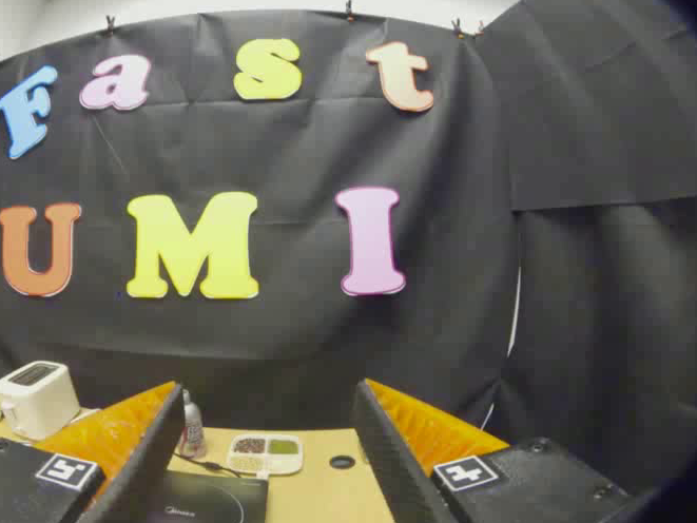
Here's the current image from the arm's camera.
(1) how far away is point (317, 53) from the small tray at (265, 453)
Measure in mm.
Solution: 1212 millimeters
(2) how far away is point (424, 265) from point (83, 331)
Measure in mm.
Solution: 925 millimeters
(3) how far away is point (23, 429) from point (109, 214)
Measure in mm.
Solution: 673 millimeters
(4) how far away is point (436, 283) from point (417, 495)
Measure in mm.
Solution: 798 millimeters
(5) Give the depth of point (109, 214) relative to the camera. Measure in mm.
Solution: 713 millimeters
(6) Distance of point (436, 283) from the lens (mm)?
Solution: 842 millimeters
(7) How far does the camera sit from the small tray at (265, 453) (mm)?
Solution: 597 millimeters
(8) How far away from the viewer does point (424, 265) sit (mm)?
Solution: 842 millimeters
